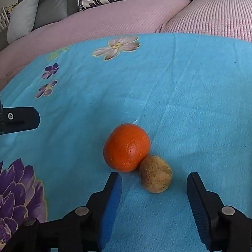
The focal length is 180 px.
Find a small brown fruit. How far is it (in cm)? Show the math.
Pixel: (156, 173)
Opposite edges: (152, 155), (159, 193)
Size in pixels = sqrt((159 - 152)**2 + (193 - 155)**2) = 39 px
True size ~ 2.7 cm
Distance from the camera = focal length * true size / size in pixels = 180 * 2.7 / 39 = 12.5 cm
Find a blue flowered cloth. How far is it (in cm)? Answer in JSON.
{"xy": [197, 105], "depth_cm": 17.2}
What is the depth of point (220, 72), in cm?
19.5
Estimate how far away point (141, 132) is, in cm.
13.7
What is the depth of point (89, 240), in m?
0.061
